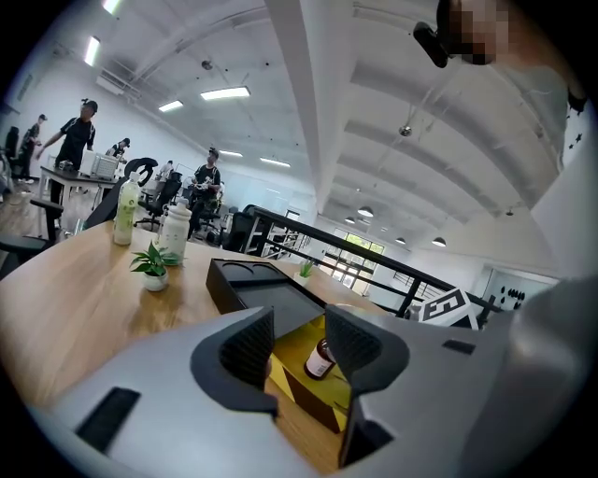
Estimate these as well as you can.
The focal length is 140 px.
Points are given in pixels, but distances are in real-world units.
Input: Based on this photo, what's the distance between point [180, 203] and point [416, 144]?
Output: 406.9 cm
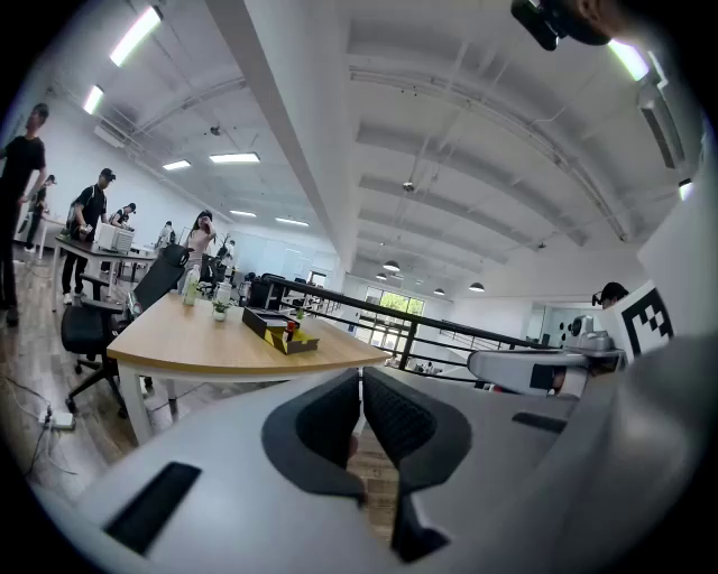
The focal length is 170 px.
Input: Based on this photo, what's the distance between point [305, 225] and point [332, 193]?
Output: 345.3 cm
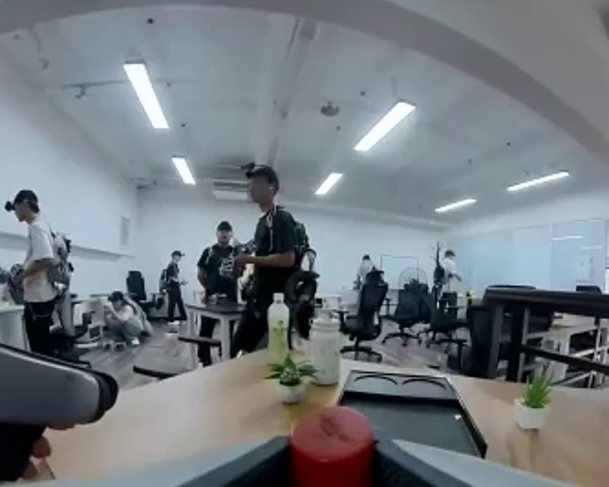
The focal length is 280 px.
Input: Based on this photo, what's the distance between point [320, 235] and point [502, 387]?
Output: 534.8 cm
